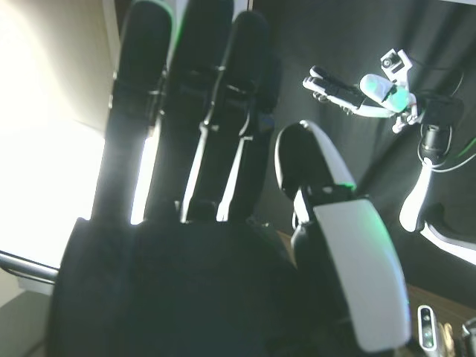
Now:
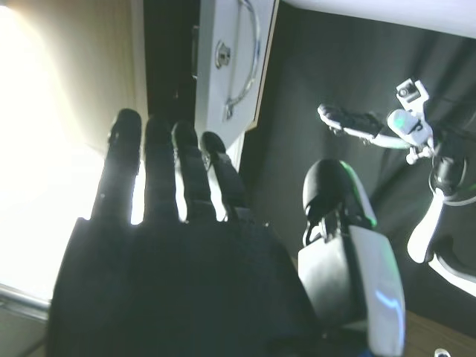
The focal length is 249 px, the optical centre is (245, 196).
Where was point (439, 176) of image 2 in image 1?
[426, 145]
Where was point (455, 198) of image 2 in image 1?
[443, 165]
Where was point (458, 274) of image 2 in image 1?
[448, 240]
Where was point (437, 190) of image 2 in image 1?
[426, 159]
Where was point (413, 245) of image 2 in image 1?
[405, 214]
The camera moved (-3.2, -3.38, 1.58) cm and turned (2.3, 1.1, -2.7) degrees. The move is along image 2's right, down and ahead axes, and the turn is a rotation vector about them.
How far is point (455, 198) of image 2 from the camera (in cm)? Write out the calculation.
Same point in image 1: (443, 165)
Lens distortion: too large to triangulate
Depth by eye ~ 51.2 cm
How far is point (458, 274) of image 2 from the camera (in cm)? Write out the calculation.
Same point in image 1: (448, 240)
Lens distortion: too large to triangulate
Depth by eye ~ 53.1 cm
